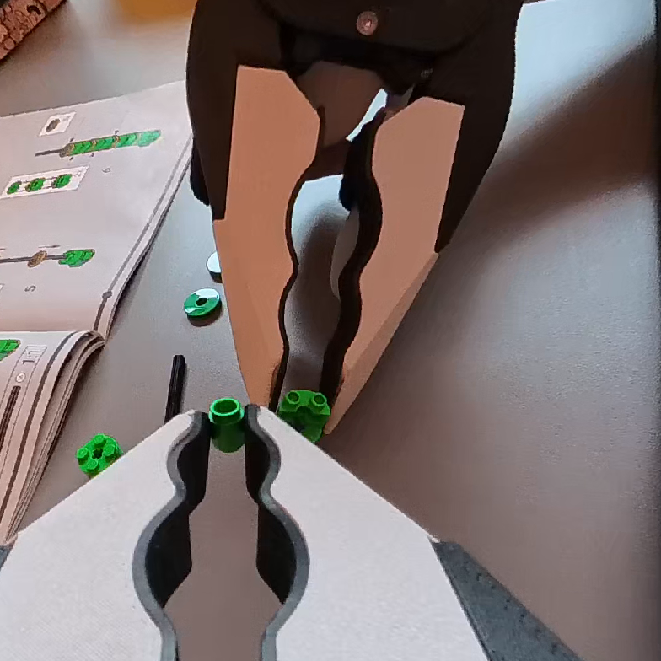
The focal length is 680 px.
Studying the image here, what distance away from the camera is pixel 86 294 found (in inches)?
11.99

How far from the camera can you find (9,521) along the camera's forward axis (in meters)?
0.23

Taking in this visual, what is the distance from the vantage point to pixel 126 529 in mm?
92

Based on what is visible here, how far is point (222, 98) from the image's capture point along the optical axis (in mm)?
203

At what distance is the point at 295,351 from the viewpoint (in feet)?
0.85

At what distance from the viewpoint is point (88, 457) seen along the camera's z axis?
23.1cm

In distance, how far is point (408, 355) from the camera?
0.807ft
